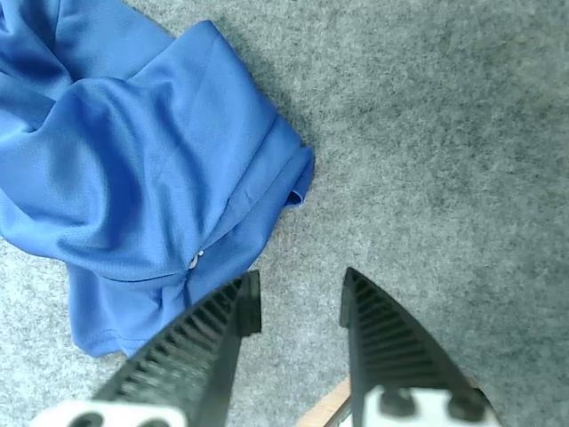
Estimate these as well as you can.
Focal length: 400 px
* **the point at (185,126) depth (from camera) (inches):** 8.1
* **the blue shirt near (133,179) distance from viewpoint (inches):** 8.0
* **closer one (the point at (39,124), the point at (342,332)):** point at (39,124)
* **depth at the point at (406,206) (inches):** 9.0
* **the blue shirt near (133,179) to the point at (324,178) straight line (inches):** 4.1
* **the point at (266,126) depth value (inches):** 7.8
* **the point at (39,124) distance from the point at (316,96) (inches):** 5.4
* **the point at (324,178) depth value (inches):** 9.1
